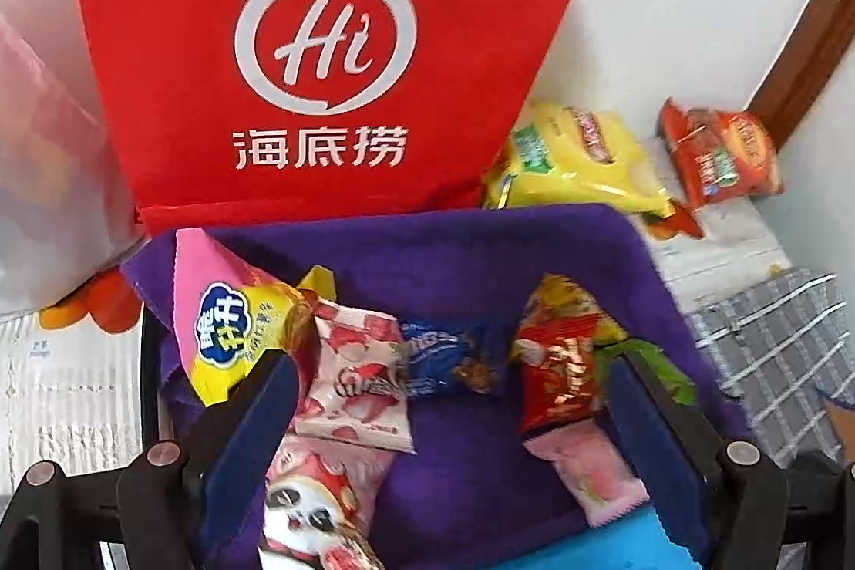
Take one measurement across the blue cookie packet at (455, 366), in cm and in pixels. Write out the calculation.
Real size ≈ 4.0 cm
Edge pixels: (452, 325), (457, 393)
Size in pixels = √((457 − 452)² + (393 − 325)²) = 68 px
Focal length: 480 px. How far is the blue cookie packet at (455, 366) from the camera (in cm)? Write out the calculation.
Depth = focal length × real size ÷ size in pixels = 480 × 4.0 ÷ 68 = 28.2 cm
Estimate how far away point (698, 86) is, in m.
0.48
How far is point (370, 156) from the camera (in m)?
0.26
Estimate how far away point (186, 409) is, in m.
0.21
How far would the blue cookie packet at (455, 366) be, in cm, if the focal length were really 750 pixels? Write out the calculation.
Depth = focal length × real size ÷ size in pixels = 750 × 4.0 ÷ 68 = 44.1 cm
